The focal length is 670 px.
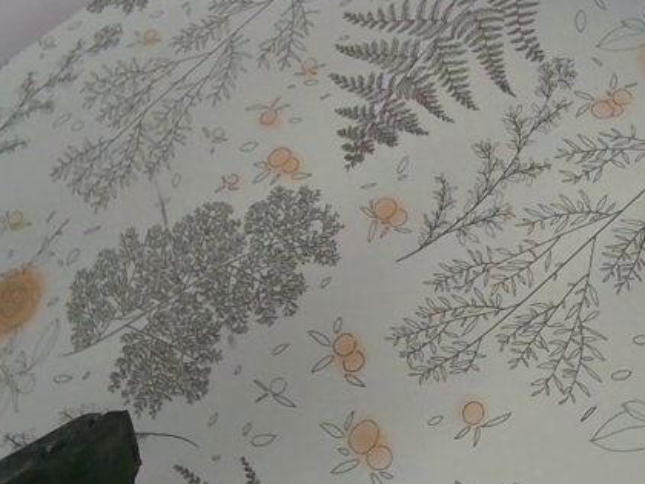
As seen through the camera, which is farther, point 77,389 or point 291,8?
point 291,8

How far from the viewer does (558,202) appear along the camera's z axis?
10.46 inches

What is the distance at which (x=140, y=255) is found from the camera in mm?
323

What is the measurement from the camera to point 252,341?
288mm

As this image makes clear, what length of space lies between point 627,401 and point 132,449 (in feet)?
0.619

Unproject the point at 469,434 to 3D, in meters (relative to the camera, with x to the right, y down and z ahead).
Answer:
(0.055, 0.071, 0.246)

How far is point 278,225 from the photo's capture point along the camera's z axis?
30.5cm

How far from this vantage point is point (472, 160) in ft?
0.935

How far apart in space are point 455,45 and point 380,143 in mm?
62

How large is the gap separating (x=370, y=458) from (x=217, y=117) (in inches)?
7.09

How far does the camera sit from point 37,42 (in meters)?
0.400

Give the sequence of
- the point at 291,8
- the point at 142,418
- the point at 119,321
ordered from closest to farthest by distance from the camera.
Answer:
1. the point at 142,418
2. the point at 119,321
3. the point at 291,8

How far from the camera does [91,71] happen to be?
1.239 feet

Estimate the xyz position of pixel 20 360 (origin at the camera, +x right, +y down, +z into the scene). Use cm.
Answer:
(-13.2, 5.2, 32.3)

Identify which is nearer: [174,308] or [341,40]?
[174,308]

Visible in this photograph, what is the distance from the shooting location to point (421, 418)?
0.833ft

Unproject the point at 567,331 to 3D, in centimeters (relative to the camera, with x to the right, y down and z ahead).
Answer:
(9.4, 3.4, 24.6)

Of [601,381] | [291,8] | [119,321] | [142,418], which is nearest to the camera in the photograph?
[601,381]

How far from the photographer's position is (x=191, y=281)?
309mm

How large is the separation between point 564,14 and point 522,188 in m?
0.093

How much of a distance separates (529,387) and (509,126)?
0.373 feet

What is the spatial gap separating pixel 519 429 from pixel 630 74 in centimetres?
16.1

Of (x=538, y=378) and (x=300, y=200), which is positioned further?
(x=300, y=200)
